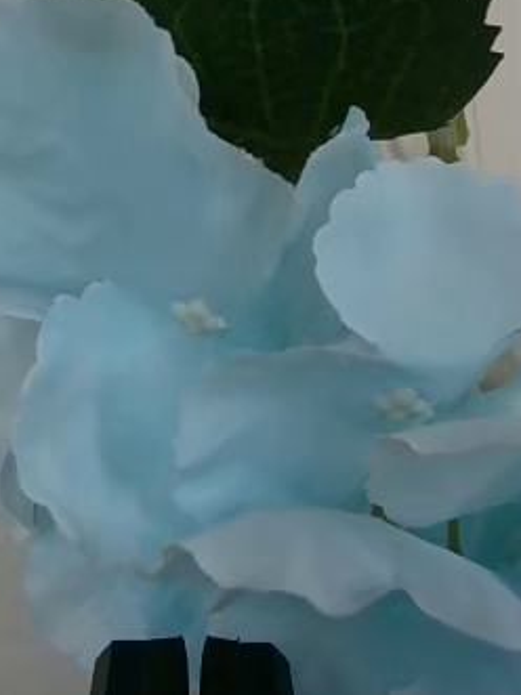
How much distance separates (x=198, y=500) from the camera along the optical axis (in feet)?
0.305

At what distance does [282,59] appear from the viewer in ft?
0.326

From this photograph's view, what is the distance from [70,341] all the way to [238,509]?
2.6 cm

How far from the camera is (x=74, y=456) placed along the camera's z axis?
8.9 cm

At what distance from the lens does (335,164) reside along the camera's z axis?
0.284 ft

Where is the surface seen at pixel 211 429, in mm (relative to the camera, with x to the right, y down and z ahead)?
(-5, 9, 91)

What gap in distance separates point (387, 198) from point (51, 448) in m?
0.044

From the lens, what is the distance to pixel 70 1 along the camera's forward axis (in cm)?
8.1

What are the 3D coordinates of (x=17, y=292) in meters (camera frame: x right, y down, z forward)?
(-0.028, -0.006, 0.094)

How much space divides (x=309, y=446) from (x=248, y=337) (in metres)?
0.014

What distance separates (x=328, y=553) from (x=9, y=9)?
0.066 metres

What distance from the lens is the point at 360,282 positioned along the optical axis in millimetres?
85

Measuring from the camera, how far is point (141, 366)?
3.62 inches

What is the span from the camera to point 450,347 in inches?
3.44

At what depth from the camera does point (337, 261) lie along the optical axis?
0.084 metres

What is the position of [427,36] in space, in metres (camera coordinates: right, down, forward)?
(0.020, -0.037, 0.096)

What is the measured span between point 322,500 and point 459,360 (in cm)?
2.2
